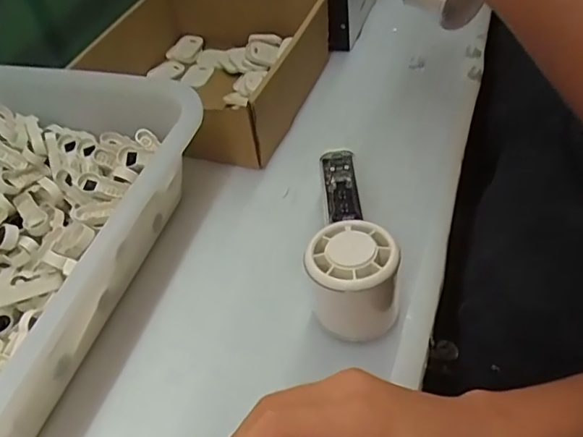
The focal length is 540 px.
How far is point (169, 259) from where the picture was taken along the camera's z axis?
1.384ft

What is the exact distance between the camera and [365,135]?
519 millimetres

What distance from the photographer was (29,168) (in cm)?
46.4

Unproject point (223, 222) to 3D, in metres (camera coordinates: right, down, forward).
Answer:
(-0.054, 0.003, 0.434)

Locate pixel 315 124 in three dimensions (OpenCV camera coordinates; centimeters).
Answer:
(2.3, -9.2, 53.3)

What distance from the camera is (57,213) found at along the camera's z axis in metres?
0.434

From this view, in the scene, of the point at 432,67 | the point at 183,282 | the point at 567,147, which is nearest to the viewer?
the point at 183,282

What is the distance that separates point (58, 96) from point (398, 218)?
312 mm

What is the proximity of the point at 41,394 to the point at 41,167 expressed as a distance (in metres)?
0.222

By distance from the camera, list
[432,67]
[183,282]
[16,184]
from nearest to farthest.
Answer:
[183,282] → [16,184] → [432,67]

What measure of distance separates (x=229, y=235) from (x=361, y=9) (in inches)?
12.94

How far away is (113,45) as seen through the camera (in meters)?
0.652

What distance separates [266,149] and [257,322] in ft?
0.924

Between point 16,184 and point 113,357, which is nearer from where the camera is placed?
point 113,357

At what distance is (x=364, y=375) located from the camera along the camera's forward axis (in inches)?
10.76

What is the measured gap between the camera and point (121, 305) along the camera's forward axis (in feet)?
1.313

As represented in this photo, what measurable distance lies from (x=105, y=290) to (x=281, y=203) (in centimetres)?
15.5

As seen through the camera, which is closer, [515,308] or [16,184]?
[16,184]

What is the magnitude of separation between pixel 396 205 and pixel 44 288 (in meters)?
0.272

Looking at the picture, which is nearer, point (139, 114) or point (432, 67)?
point (139, 114)

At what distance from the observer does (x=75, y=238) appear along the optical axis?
0.396 meters

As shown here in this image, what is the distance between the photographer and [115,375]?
35.9 cm

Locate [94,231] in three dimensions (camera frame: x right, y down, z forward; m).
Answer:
(-0.147, 0.010, 0.403)
